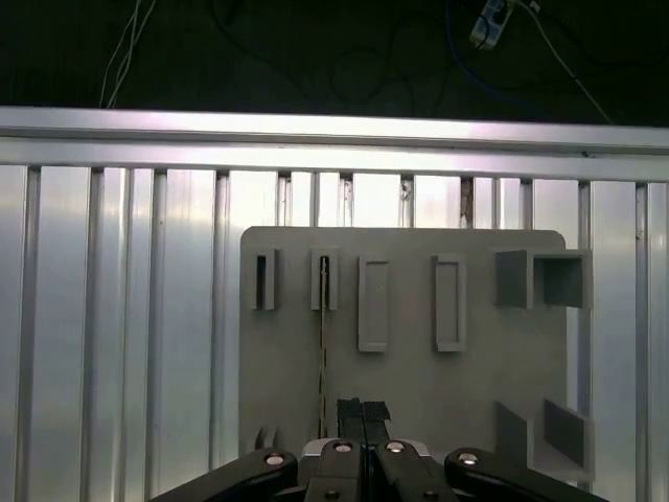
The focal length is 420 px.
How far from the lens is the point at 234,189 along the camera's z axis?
26.7 cm

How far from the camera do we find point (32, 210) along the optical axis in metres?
0.265

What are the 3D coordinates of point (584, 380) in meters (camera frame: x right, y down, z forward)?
(0.166, 0.081, 0.270)

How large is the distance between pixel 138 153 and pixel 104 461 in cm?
19.7

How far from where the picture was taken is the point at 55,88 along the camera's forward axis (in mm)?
1086

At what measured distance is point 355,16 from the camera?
1.106 m

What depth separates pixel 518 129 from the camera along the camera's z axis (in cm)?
27.3

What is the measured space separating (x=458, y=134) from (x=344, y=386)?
0.178 meters

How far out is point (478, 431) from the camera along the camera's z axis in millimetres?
258

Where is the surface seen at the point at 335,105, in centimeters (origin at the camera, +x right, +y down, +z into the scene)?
(0.6, -40.4, 109.9)

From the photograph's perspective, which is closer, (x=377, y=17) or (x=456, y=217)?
(x=456, y=217)

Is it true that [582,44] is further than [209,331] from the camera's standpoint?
Yes

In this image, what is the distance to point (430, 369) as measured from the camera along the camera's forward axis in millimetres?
259

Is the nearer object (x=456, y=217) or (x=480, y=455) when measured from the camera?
(x=480, y=455)

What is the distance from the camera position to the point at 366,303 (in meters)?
0.250

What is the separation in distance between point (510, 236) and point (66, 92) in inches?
48.69

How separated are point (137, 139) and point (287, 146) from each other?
9.8cm
